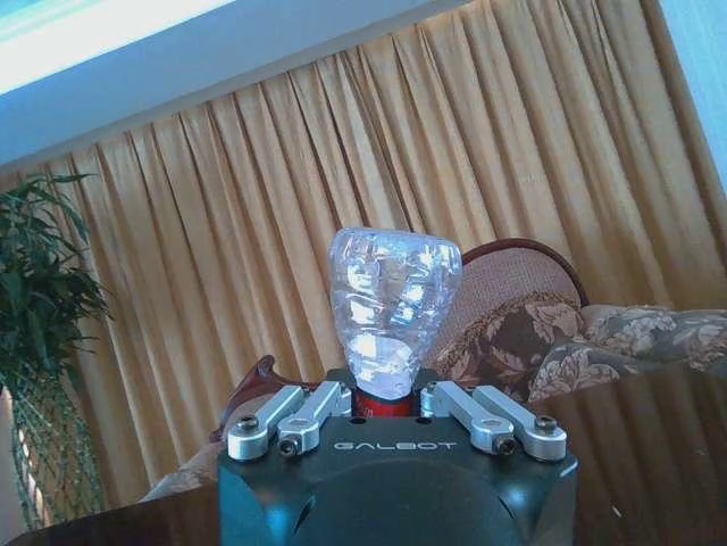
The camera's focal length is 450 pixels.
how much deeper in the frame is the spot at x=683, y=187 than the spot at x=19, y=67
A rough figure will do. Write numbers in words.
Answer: forty-four centimetres
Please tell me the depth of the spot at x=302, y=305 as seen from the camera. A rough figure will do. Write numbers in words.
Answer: two hundred forty-nine centimetres
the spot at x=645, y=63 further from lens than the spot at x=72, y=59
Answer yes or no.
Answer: yes
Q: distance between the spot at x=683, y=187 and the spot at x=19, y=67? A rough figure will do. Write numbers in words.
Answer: three hundred ten centimetres
